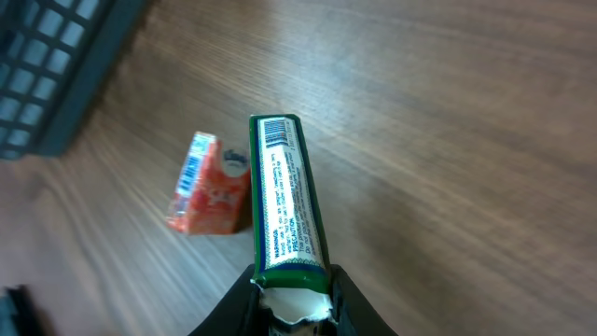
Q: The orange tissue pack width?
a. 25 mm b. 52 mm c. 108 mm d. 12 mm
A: b.
